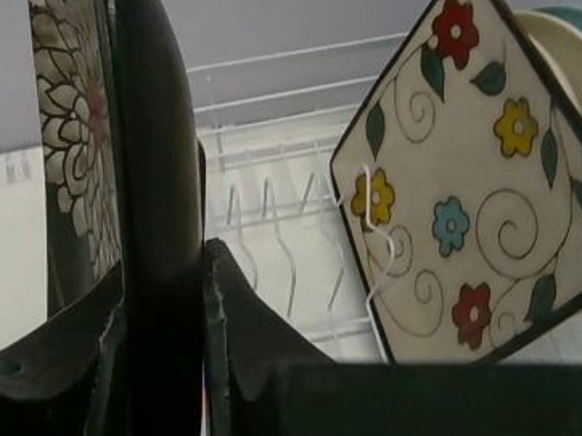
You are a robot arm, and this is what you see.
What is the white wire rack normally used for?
It is normally used for holding dishes upright, often while they dry.
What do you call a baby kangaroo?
A joey
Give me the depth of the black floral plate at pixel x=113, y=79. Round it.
Its depth is about 10cm.
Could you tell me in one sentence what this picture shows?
A close-up view of a white wire dish rack holding a cream plate painted with colourful flowers, with a dark, flower-patterned dish at the left and dark gripper parts in front.
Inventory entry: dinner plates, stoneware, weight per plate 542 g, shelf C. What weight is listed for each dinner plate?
Each dinner plate is listed at 542 g.
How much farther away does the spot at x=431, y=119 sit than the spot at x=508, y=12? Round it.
Roughly 7cm.
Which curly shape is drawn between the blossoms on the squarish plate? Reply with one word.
Spiral
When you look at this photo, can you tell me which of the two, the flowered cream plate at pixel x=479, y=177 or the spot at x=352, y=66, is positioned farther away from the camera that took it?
Farther: the spot at x=352, y=66
